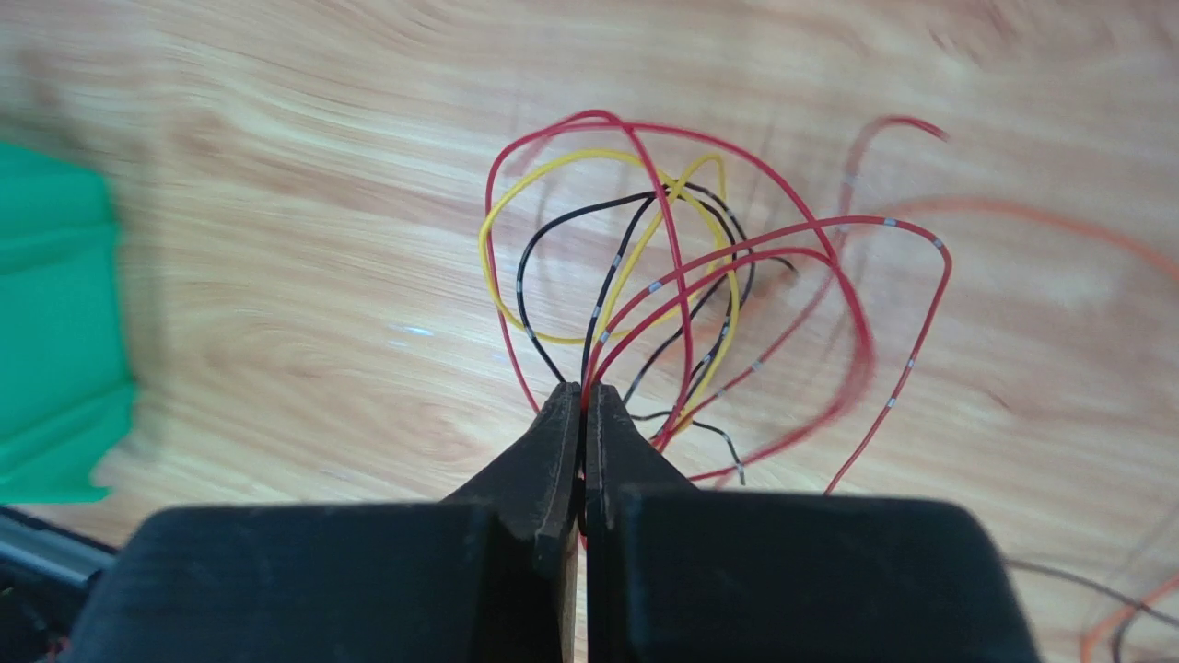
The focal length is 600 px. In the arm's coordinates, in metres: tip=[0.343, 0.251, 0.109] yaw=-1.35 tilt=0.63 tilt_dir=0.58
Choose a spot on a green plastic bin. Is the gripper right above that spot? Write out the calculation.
Green plastic bin: at (67, 388)
Where the gripper would land: (637, 310)
Offset right in the picture ≈ -0.267 m
Offset up in the picture ≈ -0.045 m
Picture right, in the arm's axes = (cos(yaw), sin(yaw)) = (cos(-1.35), sin(-1.35)) = (0.219, -0.976)
Picture up, in the arm's axes = (-sin(yaw), cos(yaw)) = (0.976, 0.219)
Move = offset right · picture right + offset up · picture up = -0.267 · (0.219, -0.976) + (-0.045) · (0.976, 0.219) = (-0.102, 0.251) m
New position = tip + move = (0.343, 0.251) + (-0.102, 0.251) = (0.241, 0.502) m
Distance to move = √((-0.102)² + 0.251²) = 0.271 m
Lined up (within 0.02 m)? 0.271 ≥ 0.02, so no
